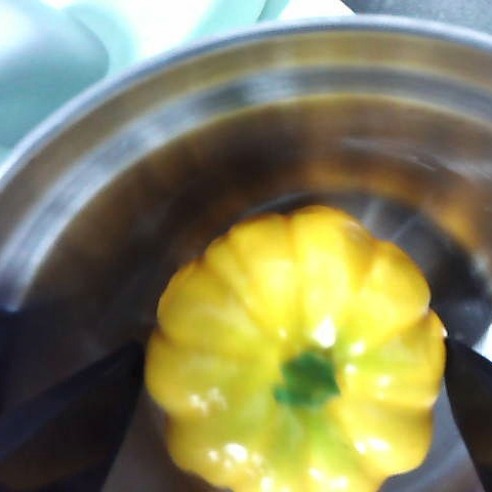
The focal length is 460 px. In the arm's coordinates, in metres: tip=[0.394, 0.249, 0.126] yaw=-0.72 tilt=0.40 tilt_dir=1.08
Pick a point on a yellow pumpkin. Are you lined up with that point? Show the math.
Yellow pumpkin: at (295, 308)
Spot straight below the gripper: (296, 355)
Gap right in the image ~ 0.002 m
Gap up in the image ~ 0.016 m
Image right, in the arm's axes = (cos(yaw), sin(yaw)) = (cos(-0.72), sin(-0.72)) = (0.752, -0.659)
Image up, in the arm's axes = (-sin(yaw), cos(yaw)) = (0.659, 0.752)
Move = gap right * image right + gap up * image up = 0.002 * (0.752, -0.659) + 0.016 * (0.659, 0.752) = (0.012, 0.011) m
Goal = tip + move = (0.394, 0.249) + (0.012, 0.011) = (0.406, 0.260) m
Distance to move = sqrt(0.012**2 + 0.011**2) = 0.016 m
Lined up (within 0.02 m)? 0.016 < 0.02, so yes
